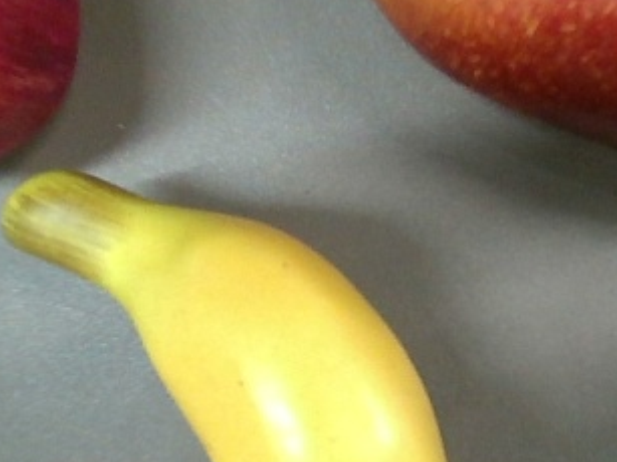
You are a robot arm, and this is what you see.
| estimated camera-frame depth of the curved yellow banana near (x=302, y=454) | 12 centimeters |
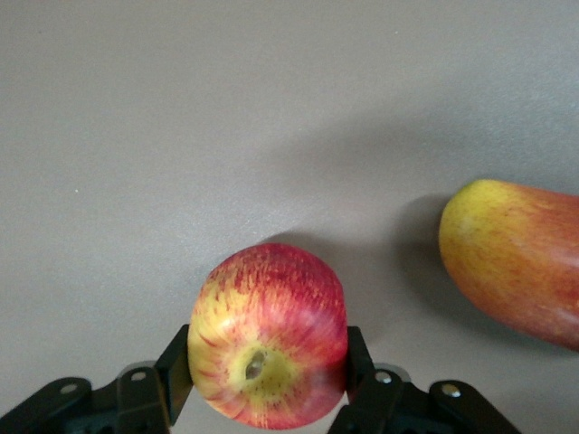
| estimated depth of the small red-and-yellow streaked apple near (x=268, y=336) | 13 centimeters |
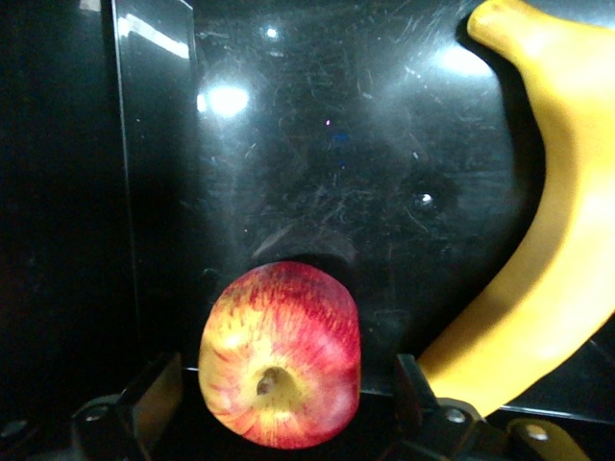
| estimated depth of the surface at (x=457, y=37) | 16 centimeters |
